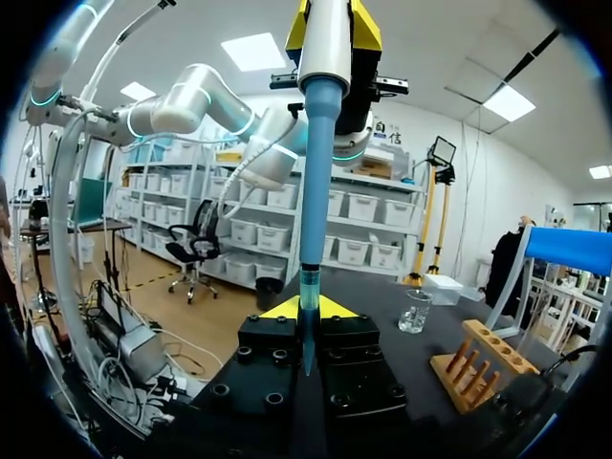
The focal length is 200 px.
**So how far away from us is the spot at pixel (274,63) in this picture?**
around 176.2 cm

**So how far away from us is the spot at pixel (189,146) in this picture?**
around 207.8 cm

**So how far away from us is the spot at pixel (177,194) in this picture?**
around 212.7 cm

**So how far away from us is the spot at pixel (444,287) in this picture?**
around 48.3 cm

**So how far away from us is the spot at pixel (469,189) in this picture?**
around 205.2 cm

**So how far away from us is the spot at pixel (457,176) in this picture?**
around 207.7 cm

